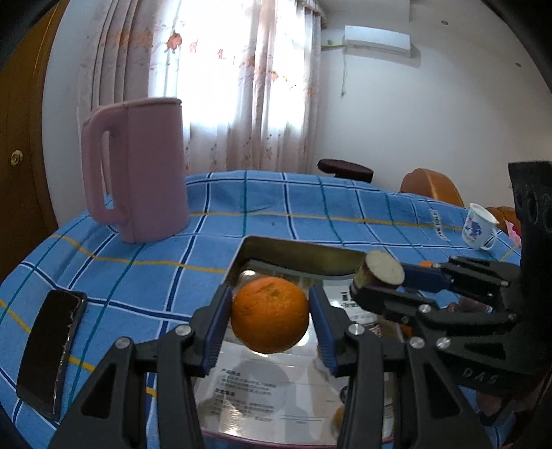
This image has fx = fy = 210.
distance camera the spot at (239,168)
137.1 centimeters
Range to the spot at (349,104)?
203.8 centimeters
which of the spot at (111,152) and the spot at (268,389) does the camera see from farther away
the spot at (111,152)
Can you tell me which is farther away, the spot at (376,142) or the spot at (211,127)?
the spot at (376,142)
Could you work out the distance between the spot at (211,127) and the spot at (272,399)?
125.1 centimeters
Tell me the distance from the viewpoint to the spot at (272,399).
12.3 centimeters
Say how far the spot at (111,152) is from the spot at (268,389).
32.8 centimeters
